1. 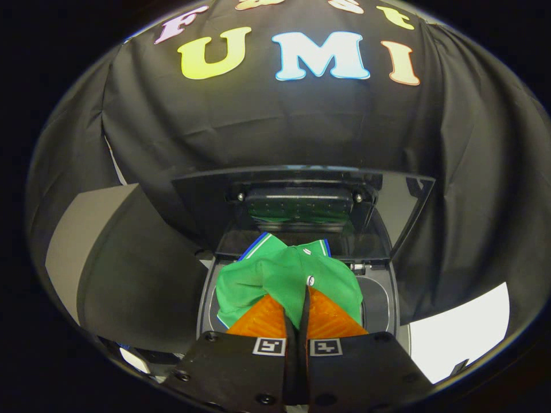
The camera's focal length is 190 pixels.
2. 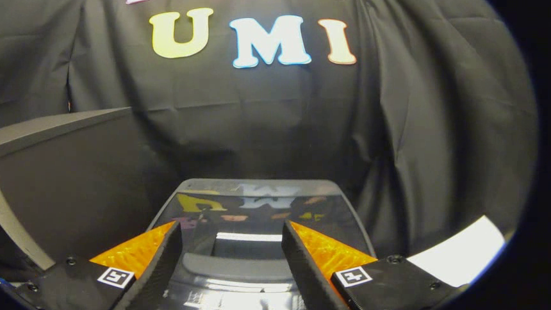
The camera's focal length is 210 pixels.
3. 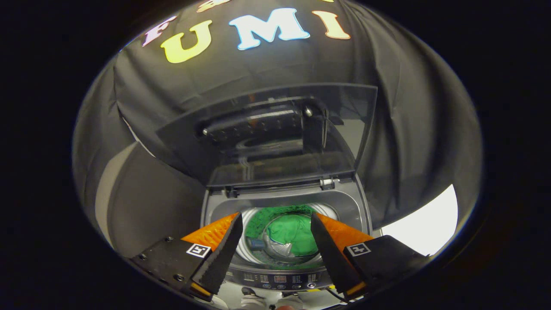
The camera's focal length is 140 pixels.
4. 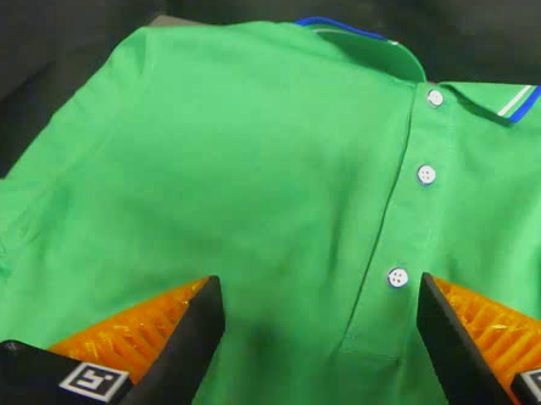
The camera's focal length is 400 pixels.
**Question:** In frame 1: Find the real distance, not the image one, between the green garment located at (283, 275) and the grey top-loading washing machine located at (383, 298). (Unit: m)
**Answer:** About 0.292 meters apart.

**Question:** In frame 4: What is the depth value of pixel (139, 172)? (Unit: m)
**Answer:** Somewhere near 0.202 meters.

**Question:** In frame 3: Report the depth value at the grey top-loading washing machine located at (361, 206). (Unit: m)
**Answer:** Looks like 0.260 meters.

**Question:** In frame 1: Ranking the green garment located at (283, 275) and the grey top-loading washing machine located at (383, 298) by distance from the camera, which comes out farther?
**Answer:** Farther: the grey top-loading washing machine

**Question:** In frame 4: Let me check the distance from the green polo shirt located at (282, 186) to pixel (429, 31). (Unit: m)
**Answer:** Somewhere around 0.701 meters.

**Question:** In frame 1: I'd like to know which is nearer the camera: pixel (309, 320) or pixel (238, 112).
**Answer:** I'd say pixel (309, 320).

